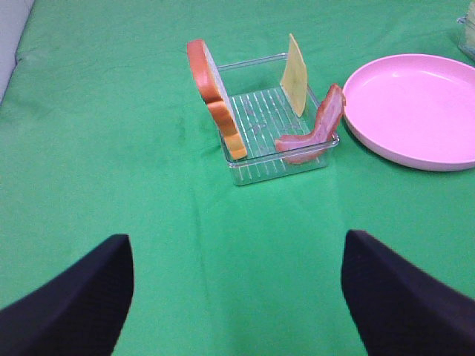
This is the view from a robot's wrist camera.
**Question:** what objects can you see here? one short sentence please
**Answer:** there's a grey wire rack holding an orange strip-like item, a thin tan piece and a reddish-brown curved piece, plus a pink oval plate and part of something at the top right corner.

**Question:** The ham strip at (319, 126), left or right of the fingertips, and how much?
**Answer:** Should be 10.8 cm to the right.

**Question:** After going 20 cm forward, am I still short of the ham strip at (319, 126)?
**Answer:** Yes.

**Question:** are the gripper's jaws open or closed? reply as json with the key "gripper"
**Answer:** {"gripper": "open"}

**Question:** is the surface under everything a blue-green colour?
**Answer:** yes, it's blue-green

